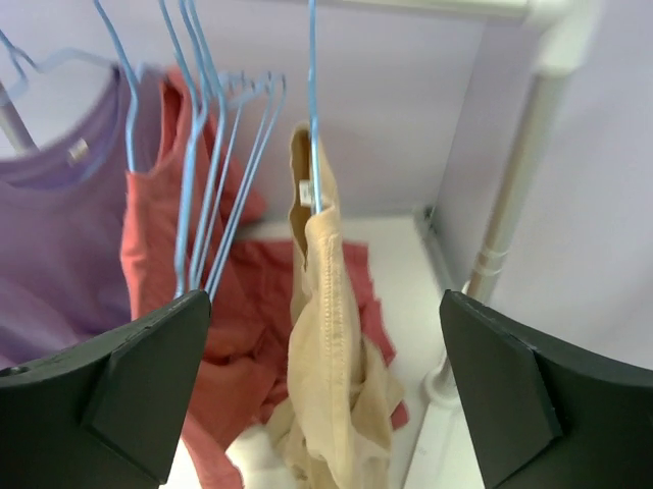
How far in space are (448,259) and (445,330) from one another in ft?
2.01

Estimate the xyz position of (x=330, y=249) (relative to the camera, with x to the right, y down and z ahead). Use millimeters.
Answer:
(4, 4, 239)

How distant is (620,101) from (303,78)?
40.1 centimetres

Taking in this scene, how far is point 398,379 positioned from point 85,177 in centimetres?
45.3

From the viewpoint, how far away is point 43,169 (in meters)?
0.40

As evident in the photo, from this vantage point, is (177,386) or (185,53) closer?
(177,386)

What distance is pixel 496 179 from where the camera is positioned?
551mm

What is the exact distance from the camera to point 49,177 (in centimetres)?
40.2

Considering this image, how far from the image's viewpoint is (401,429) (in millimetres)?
498

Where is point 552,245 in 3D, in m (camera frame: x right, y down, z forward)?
(0.254, 0.002, 0.441)

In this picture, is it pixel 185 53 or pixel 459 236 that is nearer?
pixel 185 53

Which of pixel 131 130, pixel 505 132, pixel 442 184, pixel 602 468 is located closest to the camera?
pixel 602 468

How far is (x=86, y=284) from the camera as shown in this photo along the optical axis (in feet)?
1.56

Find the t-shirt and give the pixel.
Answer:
[342, 357]

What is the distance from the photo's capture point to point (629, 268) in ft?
1.11

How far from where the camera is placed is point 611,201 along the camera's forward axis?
0.35 meters

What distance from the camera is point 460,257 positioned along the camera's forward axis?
26.73 inches

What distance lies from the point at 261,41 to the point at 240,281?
0.35 m
